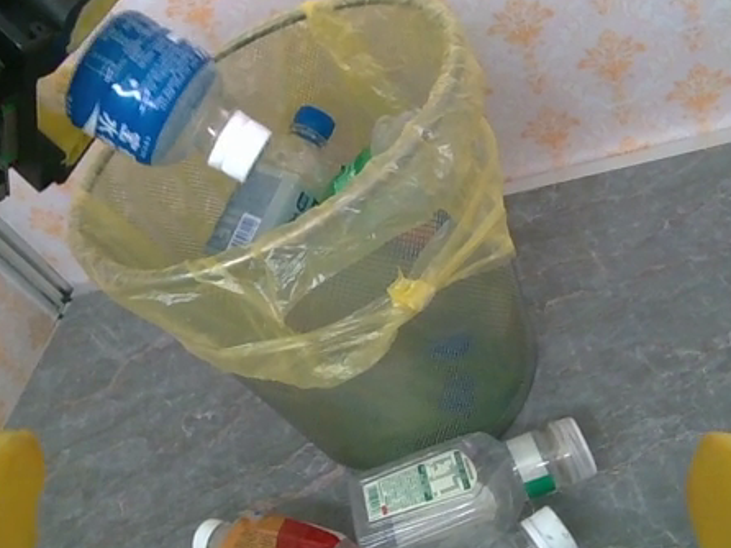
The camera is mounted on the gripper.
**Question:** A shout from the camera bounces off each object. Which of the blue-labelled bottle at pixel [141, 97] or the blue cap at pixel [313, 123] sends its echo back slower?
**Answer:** the blue cap

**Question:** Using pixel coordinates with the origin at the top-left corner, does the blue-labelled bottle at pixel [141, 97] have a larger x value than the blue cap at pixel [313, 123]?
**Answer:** no

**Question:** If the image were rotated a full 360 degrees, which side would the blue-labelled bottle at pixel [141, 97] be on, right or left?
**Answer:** left

